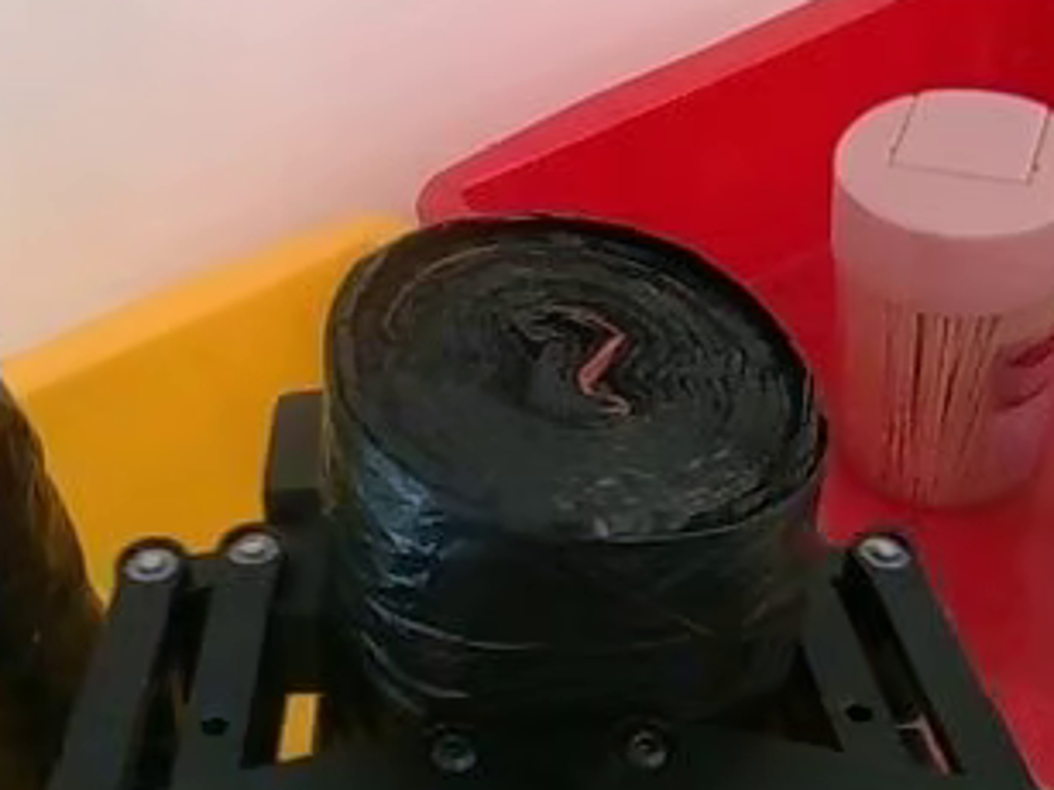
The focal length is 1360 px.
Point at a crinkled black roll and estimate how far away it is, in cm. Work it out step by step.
Pixel: (578, 434)
Opposite edges: (327, 470), (822, 470)
Apparent span = 822 - 327 = 495 px
Actual span ≈ 4.7 cm
Distance from the camera = focal length · actual span / apparent span = 1360 · 4.7 / 495 = 12.9 cm
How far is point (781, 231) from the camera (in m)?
0.409
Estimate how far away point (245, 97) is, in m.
0.367
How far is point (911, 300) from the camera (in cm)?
28.7
